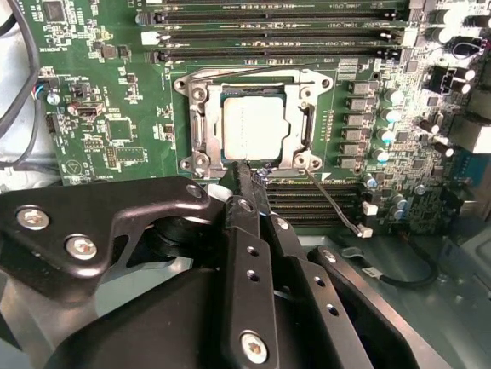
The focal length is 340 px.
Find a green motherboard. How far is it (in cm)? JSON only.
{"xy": [347, 93], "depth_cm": 22.0}
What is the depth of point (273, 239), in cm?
11.5
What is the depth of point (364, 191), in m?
0.242
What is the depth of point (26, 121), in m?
0.249
